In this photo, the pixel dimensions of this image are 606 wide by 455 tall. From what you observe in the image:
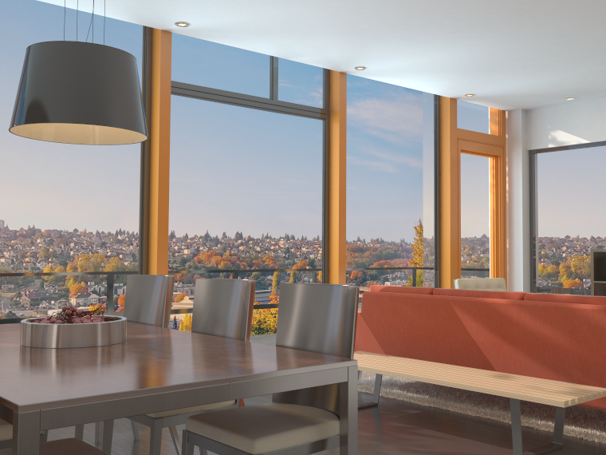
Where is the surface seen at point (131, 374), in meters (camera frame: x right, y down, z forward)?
(-0.54, 0.46, 2.26)

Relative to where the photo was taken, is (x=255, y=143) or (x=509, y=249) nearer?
(x=255, y=143)

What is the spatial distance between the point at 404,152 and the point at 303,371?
6787 millimetres

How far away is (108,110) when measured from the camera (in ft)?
9.54

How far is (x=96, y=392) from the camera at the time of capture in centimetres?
199

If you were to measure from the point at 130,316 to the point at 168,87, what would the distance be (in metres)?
3.07

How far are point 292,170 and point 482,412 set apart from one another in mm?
3801

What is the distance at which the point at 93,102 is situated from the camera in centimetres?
288

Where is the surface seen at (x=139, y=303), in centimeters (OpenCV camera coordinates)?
(-94, 44, 414)

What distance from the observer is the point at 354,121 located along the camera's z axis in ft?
27.5

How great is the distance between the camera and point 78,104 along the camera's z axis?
2.86m

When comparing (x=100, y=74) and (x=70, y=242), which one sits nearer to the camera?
(x=100, y=74)

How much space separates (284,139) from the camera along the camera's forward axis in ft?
25.2

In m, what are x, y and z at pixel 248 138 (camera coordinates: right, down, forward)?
(-0.57, -0.93, 7.40)

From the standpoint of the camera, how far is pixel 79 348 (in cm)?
289

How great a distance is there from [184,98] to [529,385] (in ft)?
14.5

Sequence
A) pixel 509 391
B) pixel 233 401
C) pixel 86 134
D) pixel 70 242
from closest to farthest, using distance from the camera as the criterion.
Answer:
pixel 233 401 < pixel 86 134 < pixel 509 391 < pixel 70 242

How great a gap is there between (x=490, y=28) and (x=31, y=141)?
413 centimetres

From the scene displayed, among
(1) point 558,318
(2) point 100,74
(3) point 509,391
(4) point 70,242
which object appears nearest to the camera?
(2) point 100,74

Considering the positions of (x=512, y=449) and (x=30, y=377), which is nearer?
(x=30, y=377)

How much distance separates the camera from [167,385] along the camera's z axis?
6.82ft

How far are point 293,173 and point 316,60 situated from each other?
4.08ft

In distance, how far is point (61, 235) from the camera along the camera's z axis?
6.16 metres
